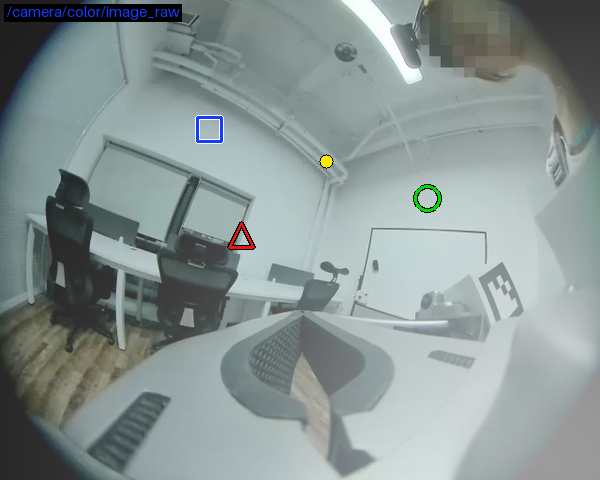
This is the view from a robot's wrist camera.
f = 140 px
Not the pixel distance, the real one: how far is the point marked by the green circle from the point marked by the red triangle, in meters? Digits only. 2.38
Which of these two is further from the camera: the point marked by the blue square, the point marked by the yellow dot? point marked by the yellow dot
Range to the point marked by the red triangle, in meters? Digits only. 1.66
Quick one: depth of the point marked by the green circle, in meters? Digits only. 1.37
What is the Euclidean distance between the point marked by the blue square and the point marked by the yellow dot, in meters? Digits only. 1.74
